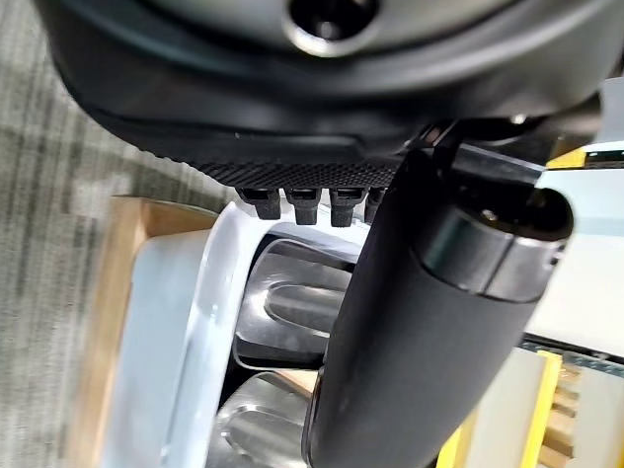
Operator: Could you estimate how far the spot at (277, 388) is from the camera?
Robot: 32.7 centimetres
Operator: Would you say the spot at (56, 154) is behind the spot at (79, 78), depth-wise, from the camera's view? Write 1 for yes and 0 for no.
Robot: 1
Operator: how far is it the spot at (59, 121) to the spot at (449, 350)
Robot: 63.1 centimetres
Operator: Estimate the camera's range to the spot at (59, 206).
Robot: 49.9 centimetres
Operator: the spot at (45, 394) vs the spot at (449, 350), which is further away
Robot: the spot at (45, 394)
Operator: Where along the depth axis is the spot at (59, 121), counting from the camera?
Robot: 49.0 centimetres
Operator: What is the direct line distance between the spot at (45, 394) and the spot at (59, 206)?
Robot: 31.4 centimetres
